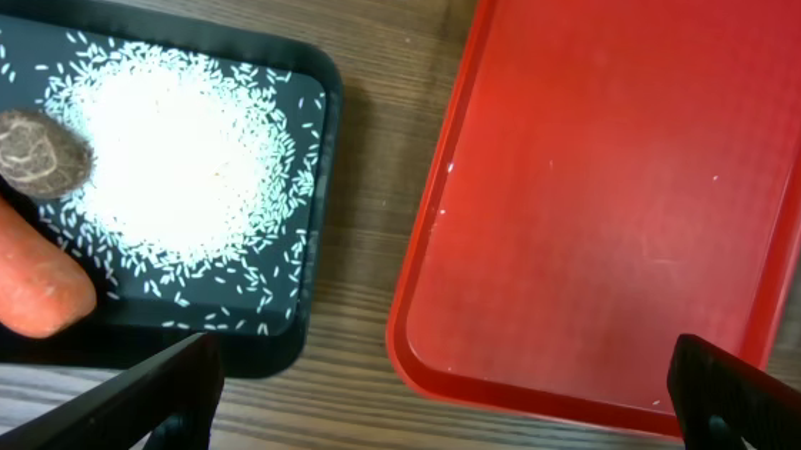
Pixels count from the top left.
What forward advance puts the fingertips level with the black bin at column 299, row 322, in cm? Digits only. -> 14.8
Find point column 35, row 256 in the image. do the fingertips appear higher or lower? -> lower
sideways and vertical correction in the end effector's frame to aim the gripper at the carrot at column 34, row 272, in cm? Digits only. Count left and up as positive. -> (20.9, -6.5)
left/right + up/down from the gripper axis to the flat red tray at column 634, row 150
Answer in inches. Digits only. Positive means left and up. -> (-5.3, -1.9)
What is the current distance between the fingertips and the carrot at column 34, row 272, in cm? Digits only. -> 24.9
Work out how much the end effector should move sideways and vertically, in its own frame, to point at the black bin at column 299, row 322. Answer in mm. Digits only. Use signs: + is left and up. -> (91, -122)
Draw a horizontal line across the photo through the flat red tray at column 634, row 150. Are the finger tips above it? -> no
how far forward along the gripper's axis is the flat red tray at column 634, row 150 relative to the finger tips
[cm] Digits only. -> 24.8
